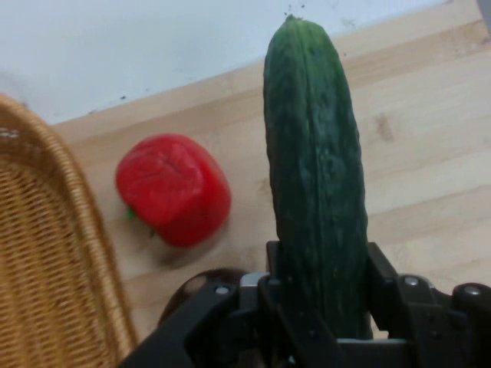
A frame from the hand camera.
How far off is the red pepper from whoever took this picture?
Approx. 11.9 inches
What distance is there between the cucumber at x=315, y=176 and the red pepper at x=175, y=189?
Approx. 6.6 inches
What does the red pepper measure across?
Approx. 3.2 inches
